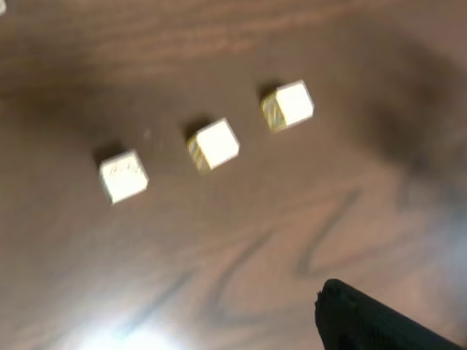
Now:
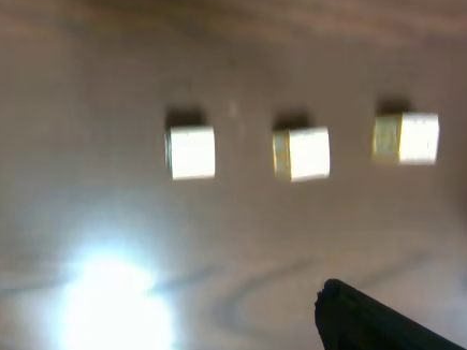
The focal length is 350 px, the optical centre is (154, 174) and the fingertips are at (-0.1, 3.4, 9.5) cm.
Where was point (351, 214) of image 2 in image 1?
[276, 179]
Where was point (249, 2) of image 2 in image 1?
[125, 55]
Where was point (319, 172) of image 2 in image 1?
[231, 154]
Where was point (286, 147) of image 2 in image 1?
[196, 144]
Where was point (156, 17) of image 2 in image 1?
[57, 89]
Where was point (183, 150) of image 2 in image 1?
[116, 177]
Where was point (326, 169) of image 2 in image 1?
[236, 149]
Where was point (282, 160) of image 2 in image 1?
[200, 157]
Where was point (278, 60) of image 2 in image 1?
[166, 85]
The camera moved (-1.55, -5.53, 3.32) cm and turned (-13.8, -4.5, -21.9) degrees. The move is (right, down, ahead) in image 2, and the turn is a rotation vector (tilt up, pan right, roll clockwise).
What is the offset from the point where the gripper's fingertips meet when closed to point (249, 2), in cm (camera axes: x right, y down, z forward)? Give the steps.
Match in image 1: (125, 55)
Lens distortion: small
Without the rotation = (125, 55) rotated by (13.8, 4.5, 21.9) degrees = (220, -45)
Disparity in y = -45 - 2 = -47 px
Pixels from centre = -45 - 174 = -219 px
Depth = (focal length · move down - pixels from centre · move ahead) / disparity = (350 · (-5.53) - (-219) · 3.32) / (-47) = (-1935.5 - (-727.08)) / (-47) = -1208.42 / (-47) = 25.7 cm
Right of the camera = (x - centre x) · depth / focal length = (249 - 154) · 25.7 / 350 = 7.0 cm
Down from the camera = (y - centre y) · depth / focal length = (2 - 174) · 25.7 / 350 = -12.6 cm
From the fingertips = (right, down, depth) - fingertips = (7.0, -12.6, 25.7) - (-0.1, 3.4, 9.5) = (7.1, -16.0, 16.2) cm
Is that point where the fingertips would close? no
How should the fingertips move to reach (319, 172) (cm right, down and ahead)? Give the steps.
Match in image 1: (231, 154)
Lens distortion: small
Without the rotation = (231, 154) rotated by (13.8, 4.5, 21.9) degrees = (281, 105)
Disparity in y = 105 - 172 = -67 px
Pixels from centre = 105 - 174 = -69 px
Depth = (focal length · move down - pixels from centre · move ahead) / disparity = (350 · (-5.53) - (-69) · 3.32) / (-67) = (-1935.5 - (-229.08)) / (-67) = -1706.42 / (-67) = 25.5 cm
Right of the camera = (x - centre x) · depth / focal length = (319 - 154) · 25.5 / 350 = 12.0 cm
Down from the camera = (y - centre y) · depth / focal length = (172 - 174) · 25.5 / 350 = -0.1 cm
From the fingertips = (right, down, depth) - fingertips = (12.0, -0.1, 25.5) - (-0.1, 3.4, 9.5) = (12.1, -3.5, 16.0) cm
Is that point where the fingertips would close? no
